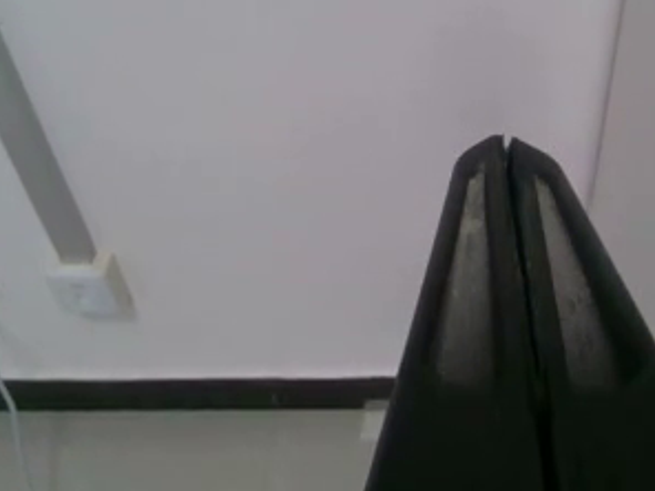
Q1. Distance of the surface at <189, 487> from the lens?
A1. 98.9 centimetres

Q2. Is the surface at <1, 439> farther from the camera than the surface at <3, 193>, or is it the other way around?
A2. the surface at <1, 439>

Q3. Taking depth into account, what's the distance between the surface at <401, 259> and the surface at <189, 487>?
A3. 42.6 centimetres

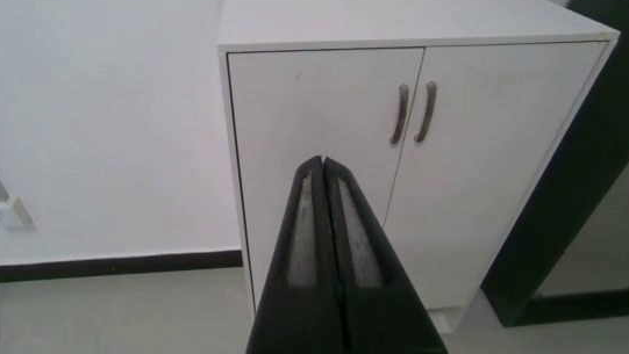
Q4. Distance of the surface at <356, 26> from the lens?
A4. 48.3 centimetres

Q5. Is the surface at <569, 120> farther from the camera than the surface at <552, 261>, or is it the other way around?
A5. the surface at <552, 261>

Q6. Taking depth into account, what's the distance between the surface at <256, 77> and the surface at <99, 308>?
A6. 85.6 centimetres

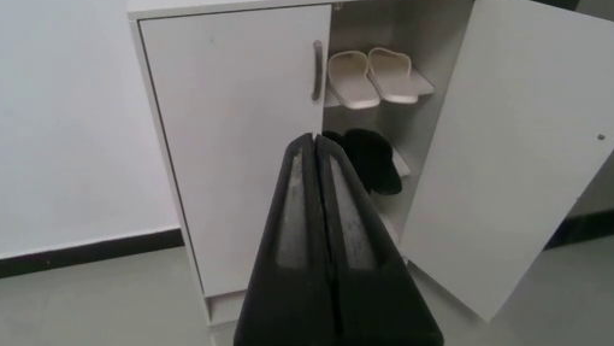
Q7. Distance of the surface at <87, 236> from the lens?
A7. 97.6 centimetres

Q8. Is the surface at <389, 76> farther from the camera than the surface at <464, 0>, or is it the other way around?
A8. the surface at <389, 76>

Q9. Taking depth into account, what's the distance between the surface at <263, 69> and the surface at <87, 236>?
A9. 74.4 centimetres

